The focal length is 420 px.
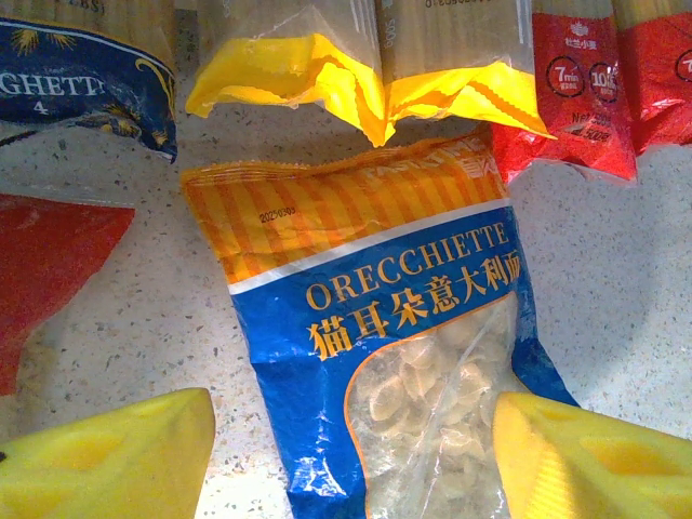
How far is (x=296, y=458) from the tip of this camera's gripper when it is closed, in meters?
0.122

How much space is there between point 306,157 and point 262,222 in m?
0.076

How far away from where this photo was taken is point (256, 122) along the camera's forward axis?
0.780ft

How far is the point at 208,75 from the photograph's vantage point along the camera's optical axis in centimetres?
13.6

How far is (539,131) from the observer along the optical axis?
18.9 cm

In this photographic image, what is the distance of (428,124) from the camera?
0.913ft

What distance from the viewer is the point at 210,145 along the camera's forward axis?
0.743 feet

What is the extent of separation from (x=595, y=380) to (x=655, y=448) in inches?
10.81

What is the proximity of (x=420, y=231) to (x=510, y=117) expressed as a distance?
64 millimetres

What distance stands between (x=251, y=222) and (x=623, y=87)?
202mm

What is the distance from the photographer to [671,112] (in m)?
0.228

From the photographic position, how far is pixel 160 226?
21.1 centimetres

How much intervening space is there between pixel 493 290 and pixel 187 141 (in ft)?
0.576

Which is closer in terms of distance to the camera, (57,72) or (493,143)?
(57,72)

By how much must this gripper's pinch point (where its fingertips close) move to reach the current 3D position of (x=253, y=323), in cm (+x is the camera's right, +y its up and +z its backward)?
(-4.3, 0.5, -9.6)

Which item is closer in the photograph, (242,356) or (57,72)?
(57,72)

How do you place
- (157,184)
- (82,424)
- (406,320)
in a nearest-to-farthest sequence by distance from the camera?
(82,424), (406,320), (157,184)

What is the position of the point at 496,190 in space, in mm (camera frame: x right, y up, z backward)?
(82, 37, -229)

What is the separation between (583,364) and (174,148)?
0.298m

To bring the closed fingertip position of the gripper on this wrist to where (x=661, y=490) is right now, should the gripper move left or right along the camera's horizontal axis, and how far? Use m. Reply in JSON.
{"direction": "right", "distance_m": 0.041}

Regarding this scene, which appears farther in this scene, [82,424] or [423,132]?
[423,132]

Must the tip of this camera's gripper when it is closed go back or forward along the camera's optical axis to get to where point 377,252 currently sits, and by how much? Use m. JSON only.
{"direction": "forward", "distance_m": 0.097}

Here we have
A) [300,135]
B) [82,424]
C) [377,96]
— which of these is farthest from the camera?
[300,135]

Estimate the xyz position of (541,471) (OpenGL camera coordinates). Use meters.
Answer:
(0.033, -0.036, -0.071)

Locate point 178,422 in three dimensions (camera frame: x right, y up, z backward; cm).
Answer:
(-3.1, -3.0, -7.7)

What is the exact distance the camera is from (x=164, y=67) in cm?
14.1

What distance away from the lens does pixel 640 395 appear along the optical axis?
314 mm
